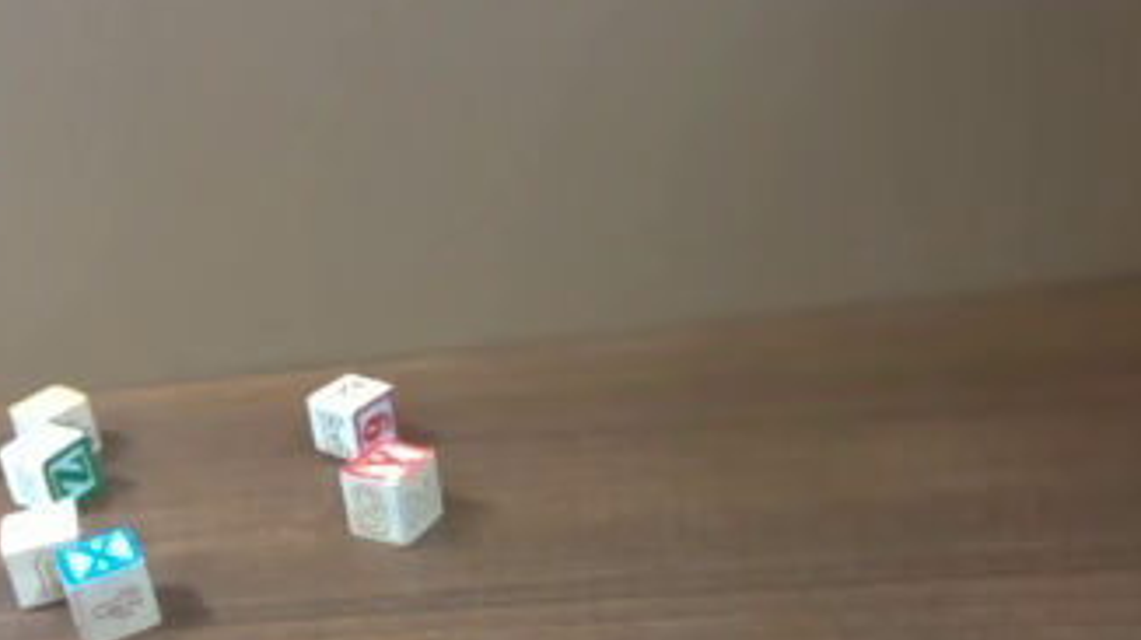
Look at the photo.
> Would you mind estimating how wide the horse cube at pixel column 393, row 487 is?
4.1 cm
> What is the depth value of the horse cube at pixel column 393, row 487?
45.8 cm
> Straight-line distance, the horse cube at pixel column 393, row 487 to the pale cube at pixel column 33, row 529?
14.8 cm
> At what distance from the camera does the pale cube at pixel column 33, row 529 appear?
46.1 cm
